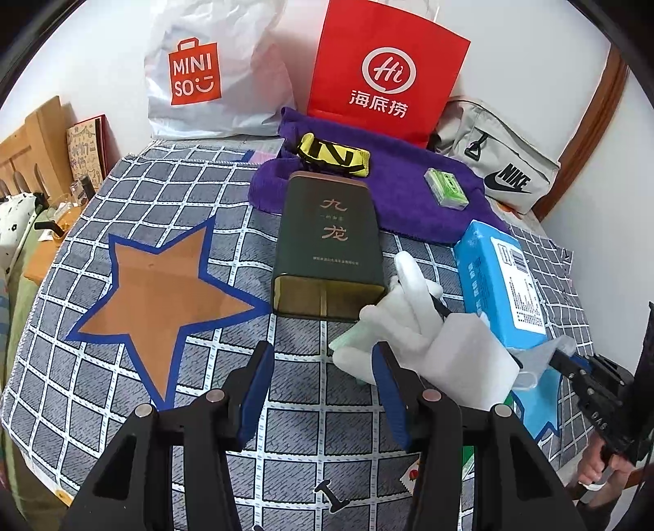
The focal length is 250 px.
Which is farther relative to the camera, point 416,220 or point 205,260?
point 416,220

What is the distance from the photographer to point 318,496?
131 millimetres

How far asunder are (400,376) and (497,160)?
1.613 feet

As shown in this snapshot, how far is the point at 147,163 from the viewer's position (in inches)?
10.40

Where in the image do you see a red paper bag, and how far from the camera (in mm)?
(384,74), 277 mm

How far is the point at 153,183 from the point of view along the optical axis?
0.831 ft

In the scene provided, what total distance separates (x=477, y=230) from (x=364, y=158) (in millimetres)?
184

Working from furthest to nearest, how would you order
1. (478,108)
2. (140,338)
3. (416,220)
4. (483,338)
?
1. (478,108)
2. (416,220)
3. (140,338)
4. (483,338)

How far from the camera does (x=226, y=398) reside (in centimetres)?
7.4

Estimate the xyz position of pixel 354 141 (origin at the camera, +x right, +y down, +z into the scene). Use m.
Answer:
(0.053, -0.238, 0.368)

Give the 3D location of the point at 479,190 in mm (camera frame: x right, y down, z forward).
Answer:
(270, -162, 352)

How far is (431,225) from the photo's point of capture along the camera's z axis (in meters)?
0.262

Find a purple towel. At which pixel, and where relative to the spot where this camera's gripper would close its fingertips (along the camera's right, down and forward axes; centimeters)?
[401, 196], offset (10.8, -15.6, 19.1)

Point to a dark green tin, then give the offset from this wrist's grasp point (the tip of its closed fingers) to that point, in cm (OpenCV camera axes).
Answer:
(329, 245), offset (0.5, -6.1, 4.1)

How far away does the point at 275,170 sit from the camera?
24.4 centimetres

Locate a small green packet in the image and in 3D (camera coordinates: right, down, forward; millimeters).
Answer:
[446,188], at (188, -146, 330)

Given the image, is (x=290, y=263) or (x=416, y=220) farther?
(x=416, y=220)

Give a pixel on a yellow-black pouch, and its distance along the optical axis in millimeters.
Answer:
[333,155], 321 millimeters

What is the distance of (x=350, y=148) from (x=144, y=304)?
13.32 inches

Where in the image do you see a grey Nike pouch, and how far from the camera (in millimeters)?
(499, 163), 357 millimeters

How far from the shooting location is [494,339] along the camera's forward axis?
0.458 ft

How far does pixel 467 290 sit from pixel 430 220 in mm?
89

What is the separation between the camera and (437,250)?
28.5 cm
